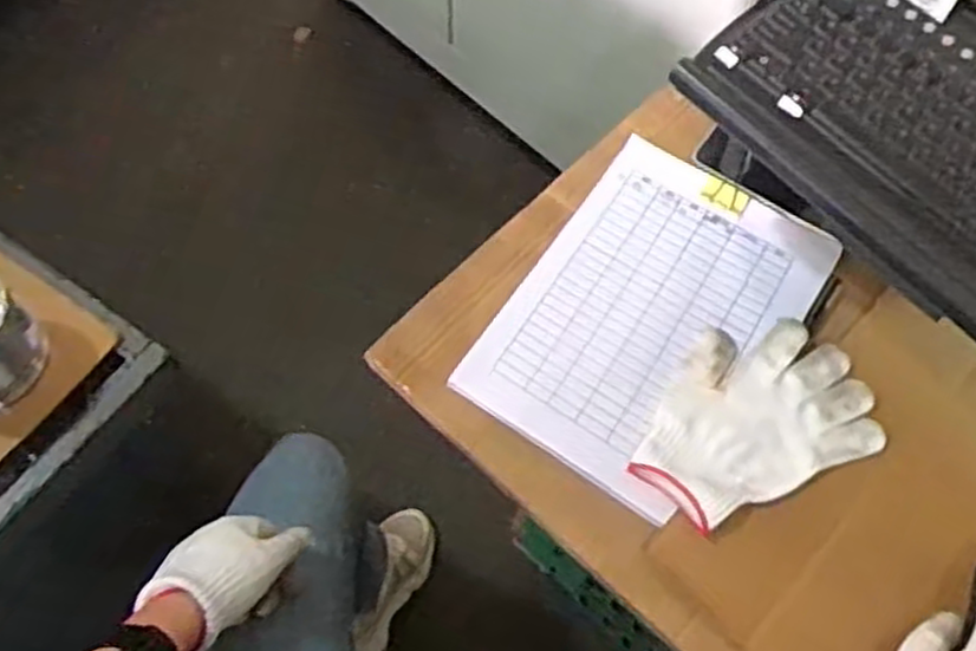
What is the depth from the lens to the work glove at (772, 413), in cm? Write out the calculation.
Opposite edges: (628, 469), (851, 364)
Physical span across the line of sight ≈ 19.1 cm
Span in pixels = √((851 - 628)² + (469 - 364)²) = 246 px
Focal length ≈ 870 px
Depth = focal length · physical span / span in pixels = 870 · 19.1 / 246 = 67.5 cm
